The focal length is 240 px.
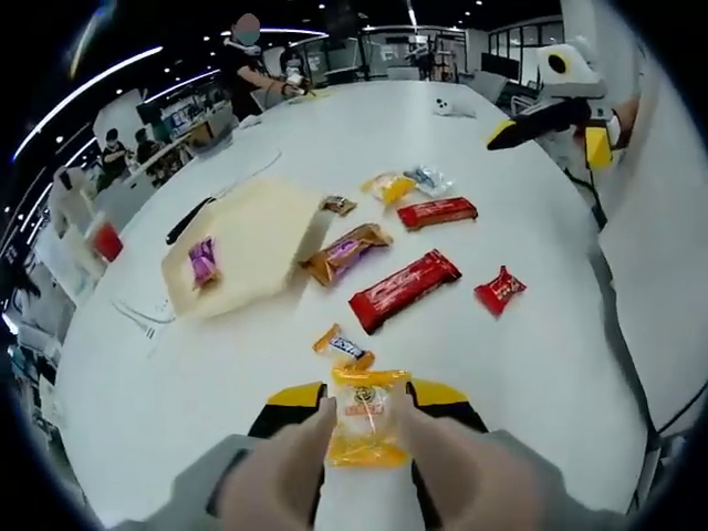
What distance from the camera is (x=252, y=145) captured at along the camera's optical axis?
54.9cm

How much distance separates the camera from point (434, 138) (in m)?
0.40

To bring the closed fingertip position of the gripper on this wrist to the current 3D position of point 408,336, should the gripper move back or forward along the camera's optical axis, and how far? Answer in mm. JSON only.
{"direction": "forward", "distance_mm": 45}

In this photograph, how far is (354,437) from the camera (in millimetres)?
110

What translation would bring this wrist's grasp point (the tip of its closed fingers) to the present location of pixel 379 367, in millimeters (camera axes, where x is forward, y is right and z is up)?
(33, 16, -17)

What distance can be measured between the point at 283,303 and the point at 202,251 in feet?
0.43

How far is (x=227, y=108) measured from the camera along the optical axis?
2999mm

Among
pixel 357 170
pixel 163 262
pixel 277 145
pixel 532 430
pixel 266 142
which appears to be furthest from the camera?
pixel 266 142

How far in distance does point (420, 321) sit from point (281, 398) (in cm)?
12.2

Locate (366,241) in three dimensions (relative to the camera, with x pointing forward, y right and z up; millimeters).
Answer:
(211, 5, 29)

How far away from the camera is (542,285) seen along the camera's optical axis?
17.5cm

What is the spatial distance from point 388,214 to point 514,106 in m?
2.66

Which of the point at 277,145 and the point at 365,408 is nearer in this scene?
the point at 365,408

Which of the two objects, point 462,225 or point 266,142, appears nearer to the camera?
point 462,225

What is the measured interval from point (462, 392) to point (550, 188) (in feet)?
1.15

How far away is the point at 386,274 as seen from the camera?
207mm

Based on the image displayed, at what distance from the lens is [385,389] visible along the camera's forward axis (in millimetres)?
117

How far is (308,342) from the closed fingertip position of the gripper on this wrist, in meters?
0.07

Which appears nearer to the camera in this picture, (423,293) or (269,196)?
(423,293)

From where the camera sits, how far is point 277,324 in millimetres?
189

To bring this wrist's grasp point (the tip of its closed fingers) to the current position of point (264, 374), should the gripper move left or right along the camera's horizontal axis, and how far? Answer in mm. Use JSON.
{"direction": "left", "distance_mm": 74}

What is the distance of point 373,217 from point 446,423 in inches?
8.96

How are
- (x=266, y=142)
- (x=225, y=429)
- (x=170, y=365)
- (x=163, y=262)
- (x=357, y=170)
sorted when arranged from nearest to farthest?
(x=225, y=429)
(x=170, y=365)
(x=163, y=262)
(x=357, y=170)
(x=266, y=142)

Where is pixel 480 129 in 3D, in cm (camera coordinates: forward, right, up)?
(43.6, 29.1, 35.2)

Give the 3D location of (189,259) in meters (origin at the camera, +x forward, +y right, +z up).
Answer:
(0.234, -0.215, 0.018)

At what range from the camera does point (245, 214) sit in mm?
285

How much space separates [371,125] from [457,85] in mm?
1195
